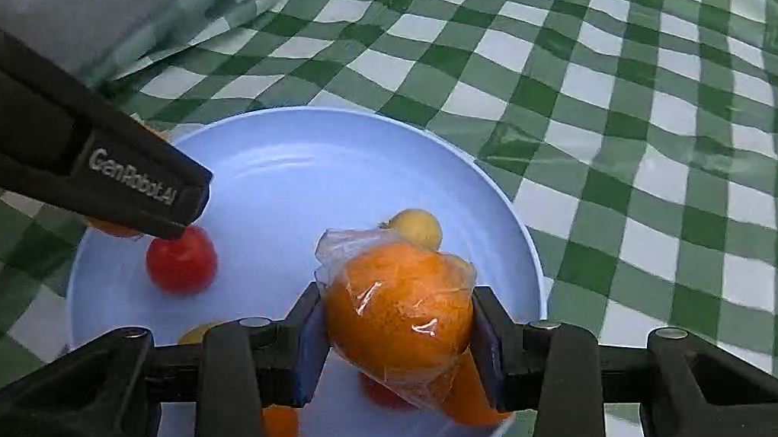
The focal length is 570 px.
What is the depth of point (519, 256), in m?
0.238
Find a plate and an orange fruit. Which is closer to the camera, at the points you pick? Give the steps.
Plate: pixel (298, 174), depth ≈ 27.7 cm
Orange fruit: pixel (399, 312), depth ≈ 12.0 cm
Comparison: 12.0 < 27.7
Closer: orange fruit
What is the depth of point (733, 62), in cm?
38.0
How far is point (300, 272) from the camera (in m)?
0.243
